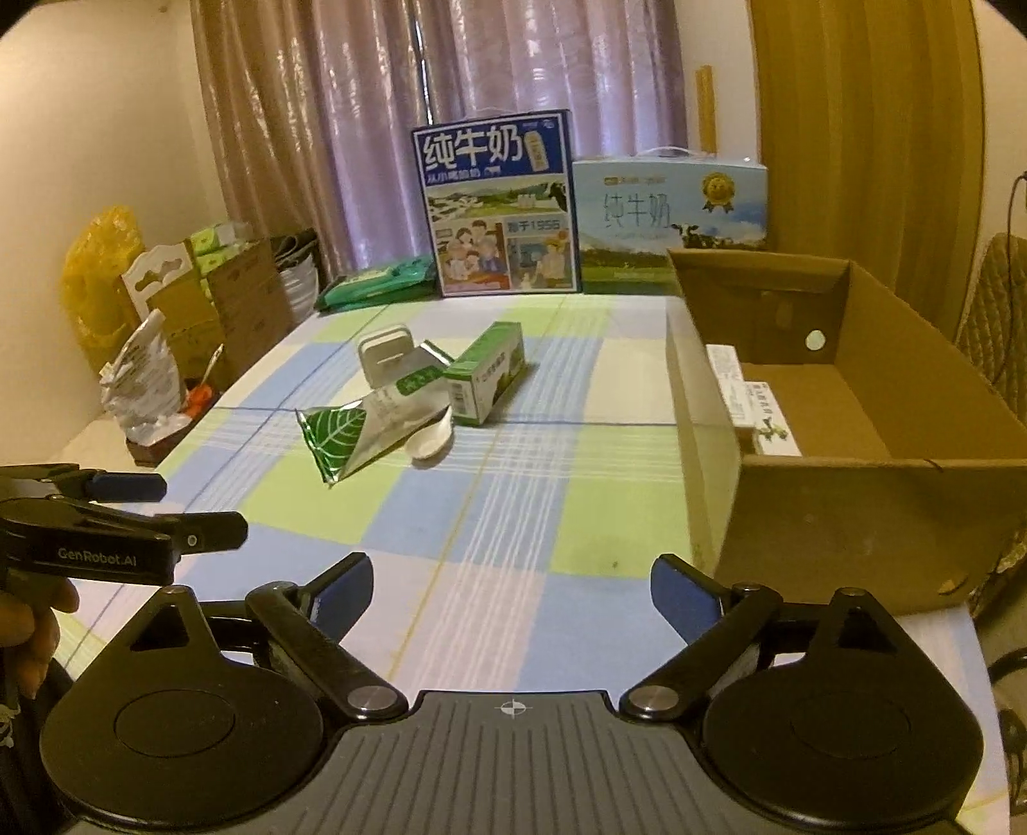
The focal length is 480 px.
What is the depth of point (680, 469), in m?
0.37
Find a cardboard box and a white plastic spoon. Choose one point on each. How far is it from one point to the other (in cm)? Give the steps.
Cardboard box: at (904, 497), depth ~ 16.9 cm
White plastic spoon: at (429, 439), depth ~ 44.5 cm
Difference across the image ~ 26.2 cm
Depth difference = 44.5 - 16.9 = 27.6 cm
Total distance = sqrt(difference across the image**2 + depth difference**2) = sqrt(26.2**2 + 27.6**2) = 38.1 cm
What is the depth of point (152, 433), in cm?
96.9
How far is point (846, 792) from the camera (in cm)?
3.3
